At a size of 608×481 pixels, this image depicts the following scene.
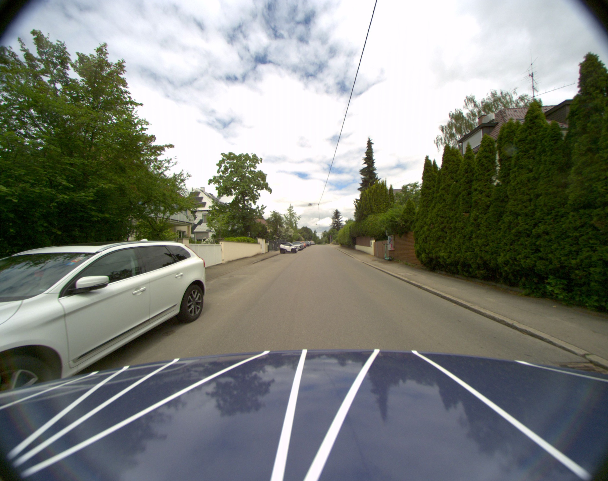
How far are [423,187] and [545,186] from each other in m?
5.22

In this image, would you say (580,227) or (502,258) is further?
(502,258)

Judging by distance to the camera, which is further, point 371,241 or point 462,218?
point 371,241

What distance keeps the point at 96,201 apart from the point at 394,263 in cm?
1423

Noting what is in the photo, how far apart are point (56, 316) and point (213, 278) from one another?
8497 mm

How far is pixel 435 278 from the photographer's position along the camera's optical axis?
8.55 metres

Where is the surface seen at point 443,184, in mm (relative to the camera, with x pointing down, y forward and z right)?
(-2353, 8640, 5598)

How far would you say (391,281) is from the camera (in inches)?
336

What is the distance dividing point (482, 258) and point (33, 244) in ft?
39.4

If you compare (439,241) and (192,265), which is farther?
(439,241)

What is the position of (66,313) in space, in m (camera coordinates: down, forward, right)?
(0.74, 2.22, -2.48)

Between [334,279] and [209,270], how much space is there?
26.4 feet

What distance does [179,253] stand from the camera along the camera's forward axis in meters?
4.48

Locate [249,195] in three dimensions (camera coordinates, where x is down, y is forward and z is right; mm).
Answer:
(-5627, 25312, -6612)

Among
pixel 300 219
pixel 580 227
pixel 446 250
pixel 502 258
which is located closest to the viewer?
pixel 580 227

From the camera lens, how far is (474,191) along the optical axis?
6.81 m

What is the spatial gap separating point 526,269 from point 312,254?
66.0 feet

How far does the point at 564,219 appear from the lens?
443cm

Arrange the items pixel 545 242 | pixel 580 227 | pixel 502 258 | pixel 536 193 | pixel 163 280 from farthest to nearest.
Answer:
pixel 502 258 → pixel 536 193 → pixel 545 242 → pixel 580 227 → pixel 163 280

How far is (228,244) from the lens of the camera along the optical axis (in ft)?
53.6

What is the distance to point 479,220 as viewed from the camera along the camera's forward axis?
6543 mm

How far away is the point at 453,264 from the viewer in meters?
7.88

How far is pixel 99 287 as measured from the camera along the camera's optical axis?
10.1ft
